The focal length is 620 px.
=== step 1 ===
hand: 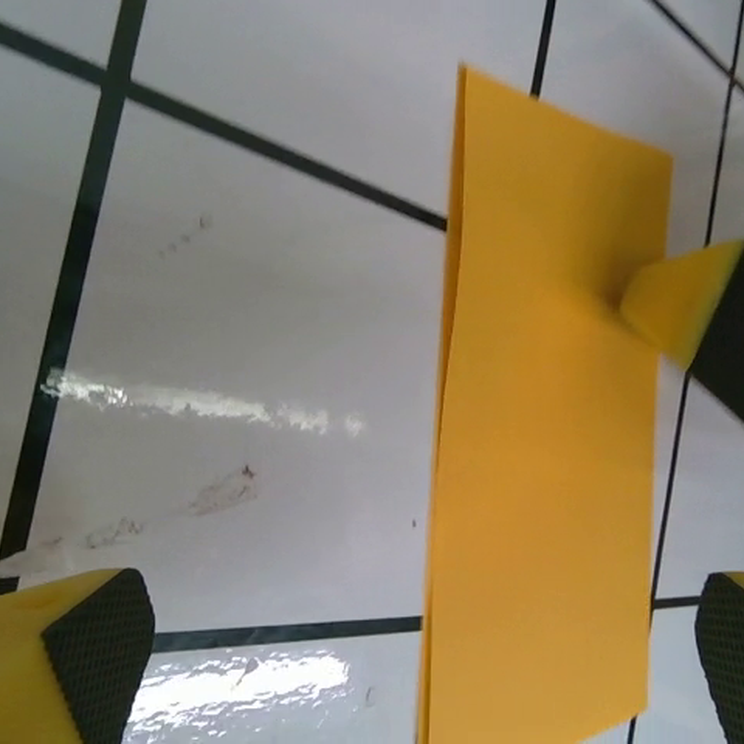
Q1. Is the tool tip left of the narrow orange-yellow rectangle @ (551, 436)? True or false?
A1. True.

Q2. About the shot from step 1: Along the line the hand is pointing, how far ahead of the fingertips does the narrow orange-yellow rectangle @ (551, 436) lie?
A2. Around 8.6 centimeters.

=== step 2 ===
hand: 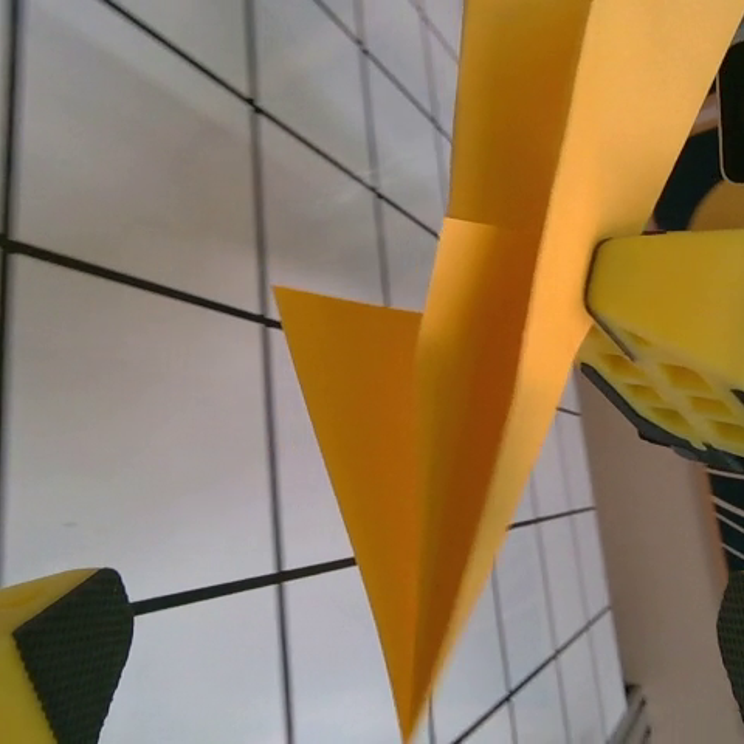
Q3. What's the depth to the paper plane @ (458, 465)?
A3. Around 10.6 centimeters.

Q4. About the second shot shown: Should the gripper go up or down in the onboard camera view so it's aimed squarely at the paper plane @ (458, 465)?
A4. Up.

